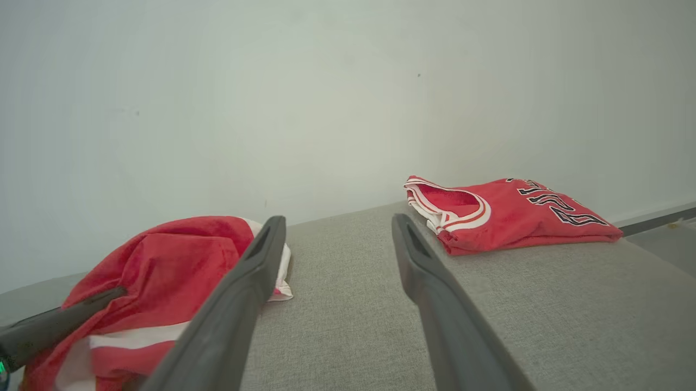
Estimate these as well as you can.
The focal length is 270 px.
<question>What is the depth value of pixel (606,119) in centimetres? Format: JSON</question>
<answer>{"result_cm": 60.2}</answer>
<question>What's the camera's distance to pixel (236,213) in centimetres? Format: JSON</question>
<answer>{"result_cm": 61.8}</answer>
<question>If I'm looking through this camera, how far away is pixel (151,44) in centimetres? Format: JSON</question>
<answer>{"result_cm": 48.7}</answer>
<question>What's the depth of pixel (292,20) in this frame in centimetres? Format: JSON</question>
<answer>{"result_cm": 49.6}</answer>
